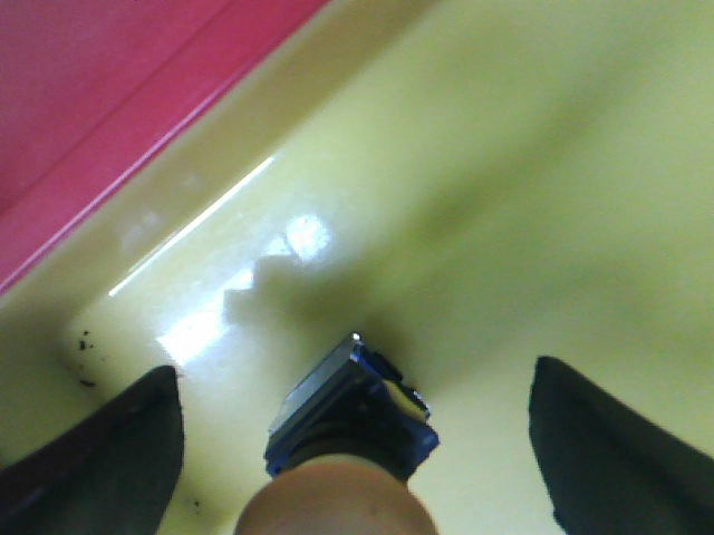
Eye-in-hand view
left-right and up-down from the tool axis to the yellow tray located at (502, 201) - 4 cm to the right, 3 cm up
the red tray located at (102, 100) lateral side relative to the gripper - left
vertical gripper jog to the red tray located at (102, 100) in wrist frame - 6 cm up
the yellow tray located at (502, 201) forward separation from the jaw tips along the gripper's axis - 6 cm
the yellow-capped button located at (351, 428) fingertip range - 2 cm
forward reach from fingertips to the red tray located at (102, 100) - 7 cm
